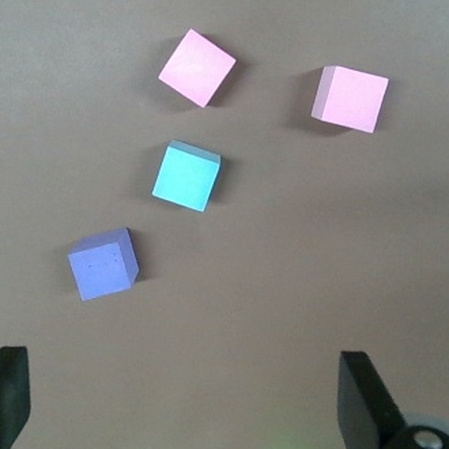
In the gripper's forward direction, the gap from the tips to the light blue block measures 43.4 cm.
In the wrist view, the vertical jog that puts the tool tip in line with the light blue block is 2.6 cm up.
